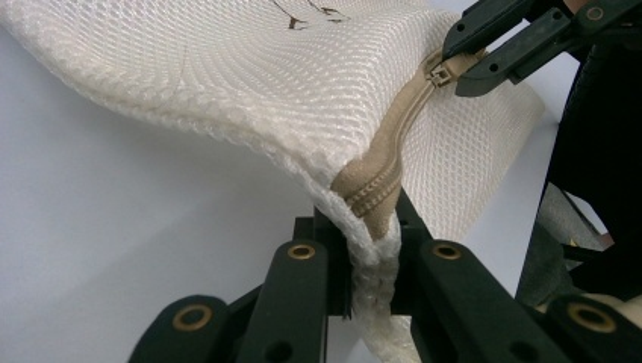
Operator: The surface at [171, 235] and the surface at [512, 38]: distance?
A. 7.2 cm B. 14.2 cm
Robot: B
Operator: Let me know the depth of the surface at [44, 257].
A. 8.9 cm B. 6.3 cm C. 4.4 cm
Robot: A
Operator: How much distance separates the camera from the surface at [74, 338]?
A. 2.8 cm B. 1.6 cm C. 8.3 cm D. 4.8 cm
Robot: C
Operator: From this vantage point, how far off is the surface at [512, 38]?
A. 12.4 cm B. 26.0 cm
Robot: A
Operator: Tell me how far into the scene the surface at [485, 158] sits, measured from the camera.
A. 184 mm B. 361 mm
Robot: A
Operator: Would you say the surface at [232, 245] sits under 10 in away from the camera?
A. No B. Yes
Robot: B
